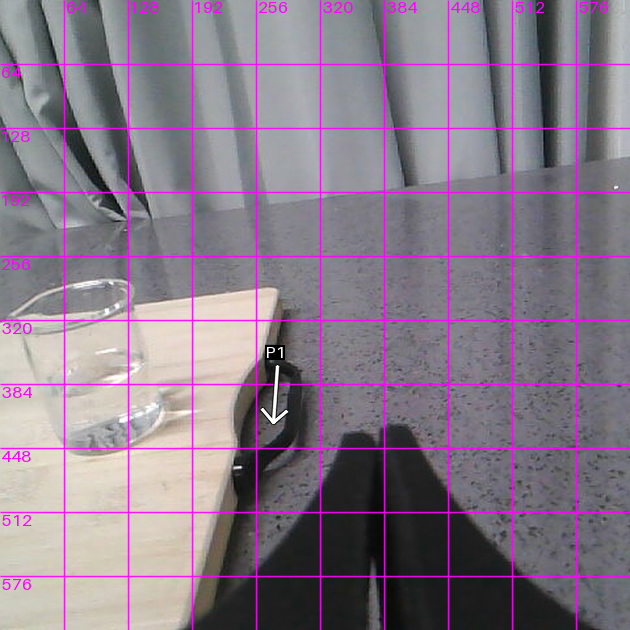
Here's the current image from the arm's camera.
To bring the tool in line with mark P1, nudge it left.
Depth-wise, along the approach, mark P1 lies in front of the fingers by 172 mm.
